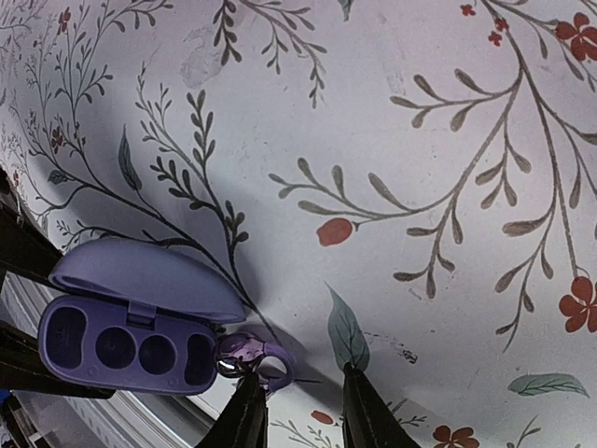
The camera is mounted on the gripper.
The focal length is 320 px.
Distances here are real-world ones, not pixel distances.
Distance (the spot at (167, 339), the spot at (278, 89)) - 84 millimetres
the spot at (73, 49) observed depth - 127 millimetres
the spot at (73, 49) → the spot at (48, 253) length - 125 millimetres
camera-to-spot at (48, 253) distance - 81 millimetres
farther object (the spot at (167, 339) | the spot at (47, 203)) - The spot at (47, 203)
distance camera to the spot at (278, 89) - 87 millimetres
camera range to the spot at (464, 246) - 75 millimetres
